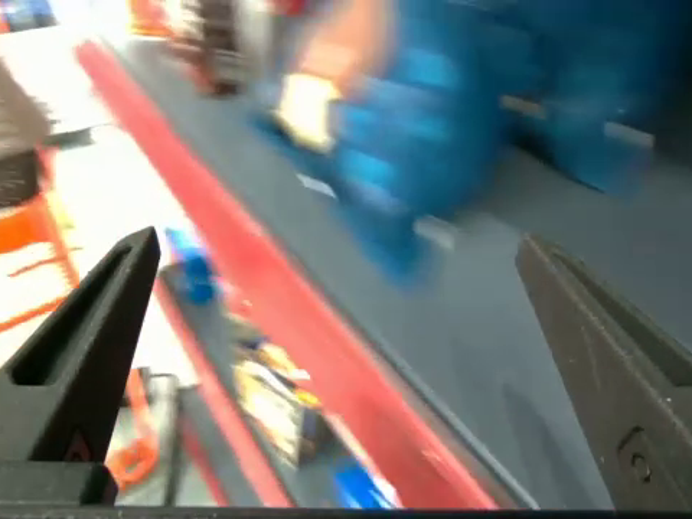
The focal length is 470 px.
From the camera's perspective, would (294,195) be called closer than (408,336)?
No

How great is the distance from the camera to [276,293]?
0.953 ft

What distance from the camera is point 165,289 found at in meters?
0.767

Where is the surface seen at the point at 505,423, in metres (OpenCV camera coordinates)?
(0.070, 0.073, 0.216)

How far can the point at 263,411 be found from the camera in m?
0.577

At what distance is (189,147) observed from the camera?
360 millimetres

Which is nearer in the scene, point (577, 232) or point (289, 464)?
point (577, 232)

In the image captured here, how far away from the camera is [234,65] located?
0.407m

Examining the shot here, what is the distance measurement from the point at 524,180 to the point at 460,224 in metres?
0.073

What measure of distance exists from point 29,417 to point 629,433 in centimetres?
9.9

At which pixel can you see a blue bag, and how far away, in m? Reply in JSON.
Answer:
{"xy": [427, 117], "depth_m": 0.262}

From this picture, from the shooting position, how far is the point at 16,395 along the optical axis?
2.75 inches

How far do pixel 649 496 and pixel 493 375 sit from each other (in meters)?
0.153

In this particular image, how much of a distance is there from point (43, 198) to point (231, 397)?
1.122 ft

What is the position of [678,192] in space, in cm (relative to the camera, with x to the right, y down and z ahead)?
(23.3, -4.7, 35.1)

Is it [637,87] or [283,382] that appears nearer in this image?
[637,87]

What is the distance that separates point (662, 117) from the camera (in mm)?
377

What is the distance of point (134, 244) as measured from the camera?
0.354 ft
